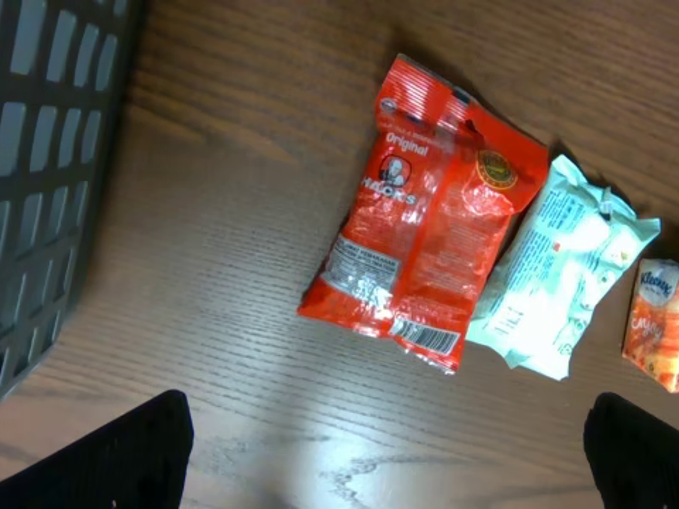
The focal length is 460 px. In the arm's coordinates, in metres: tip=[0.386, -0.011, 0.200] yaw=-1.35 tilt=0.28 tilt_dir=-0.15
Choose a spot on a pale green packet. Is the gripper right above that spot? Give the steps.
Pale green packet: pixel (582, 241)
Going straight down, the gripper lands at: (351, 254)
Offset right in the picture ≈ 0.142 m
Offset up in the picture ≈ 0.006 m
Picture right, in the arm's axes = (cos(yaw), sin(yaw)) = (cos(-1.35), sin(-1.35)) = (0.219, -0.976)
Picture up, in the arm's axes = (-sin(yaw), cos(yaw)) = (0.976, 0.219)
Move = offset right · picture right + offset up · picture up = 0.142 · (0.219, -0.976) + 0.006 · (0.976, 0.219) = (0.037, -0.137) m
Target = tip + move = (0.386, -0.011) + (0.037, -0.137) = (0.423, -0.148) m
Length of the move = √(0.037² + (-0.137)²) = 0.142 m
Lined up (within 0.02 m)? 0.142 ≥ 0.02, so no
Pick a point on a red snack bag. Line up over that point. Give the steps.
Red snack bag: pixel (456, 171)
Going straight down, the gripper lands at: (351, 254)
Offset right in the picture ≈ 0.059 m
Offset up in the picture ≈ 0.047 m
Picture right, in the arm's axes = (cos(yaw), sin(yaw)) = (cos(-1.35), sin(-1.35)) = (0.219, -0.976)
Picture up, in the arm's axes = (-sin(yaw), cos(yaw)) = (0.976, 0.219)
Move = offset right · picture right + offset up · picture up = 0.059 · (0.219, -0.976) + 0.047 · (0.976, 0.219) = (0.059, -0.047) m
Target = tip + move = (0.386, -0.011) + (0.059, -0.047) = (0.445, -0.058) m
Length of the move = √(0.059² + (-0.047)²) = 0.075 m
Already lined up (within 0.02 m)? 0.075 ≥ 0.02, so no
